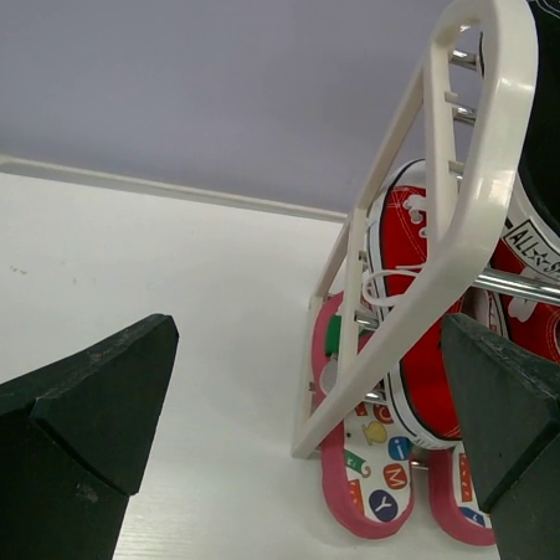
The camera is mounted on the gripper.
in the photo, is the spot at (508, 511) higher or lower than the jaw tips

In the photo, the spot at (508, 511) appears lower than the jaw tips.

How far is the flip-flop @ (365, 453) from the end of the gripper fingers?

Around 13.1in to the flip-flop @ (365, 453).

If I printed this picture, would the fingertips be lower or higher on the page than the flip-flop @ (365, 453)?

The fingertips are higher in the picture.

